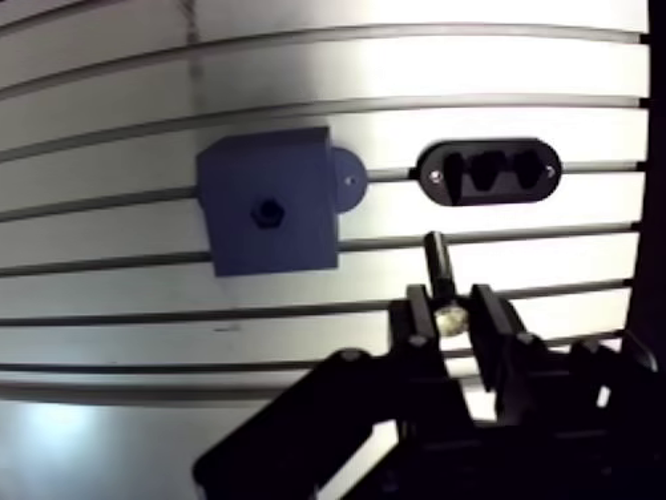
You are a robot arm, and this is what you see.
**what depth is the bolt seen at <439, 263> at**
0.190m.

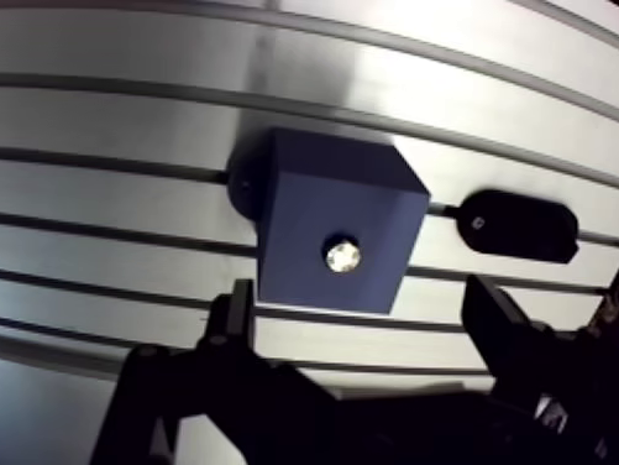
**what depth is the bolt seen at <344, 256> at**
0.230m.

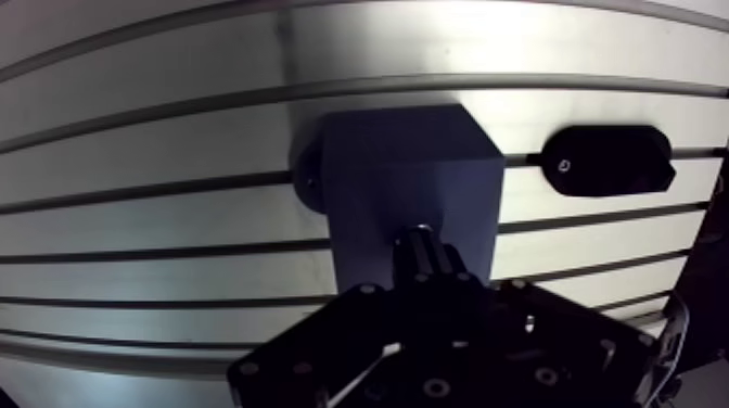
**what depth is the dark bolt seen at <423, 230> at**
0.173m.

